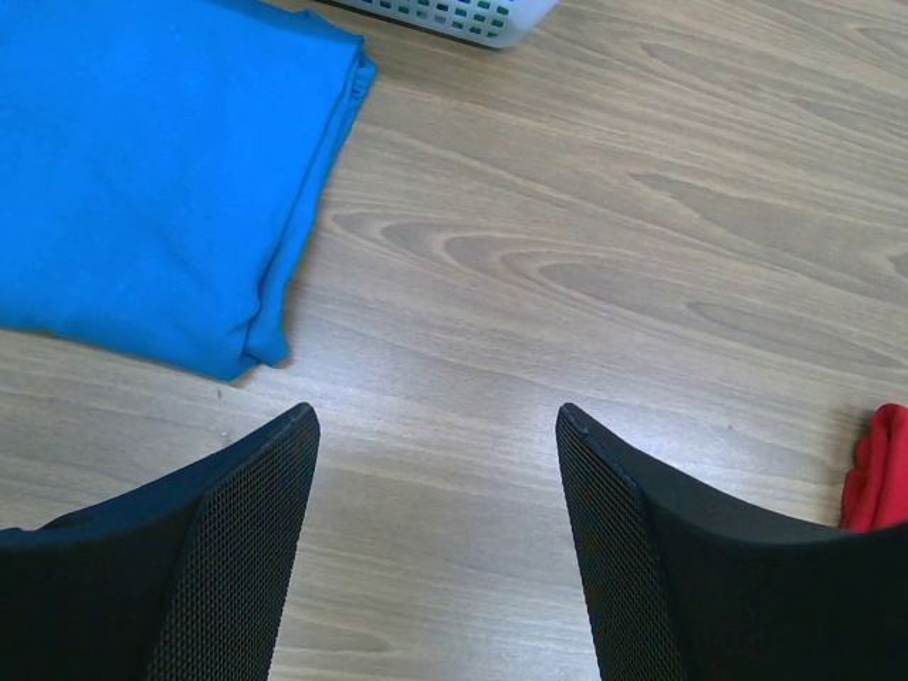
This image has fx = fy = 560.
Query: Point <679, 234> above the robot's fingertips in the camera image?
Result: yes
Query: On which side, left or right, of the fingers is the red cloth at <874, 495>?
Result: right
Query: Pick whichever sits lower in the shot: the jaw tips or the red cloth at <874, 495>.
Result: the red cloth at <874, 495>
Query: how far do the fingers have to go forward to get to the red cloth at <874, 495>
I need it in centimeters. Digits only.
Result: 5.4
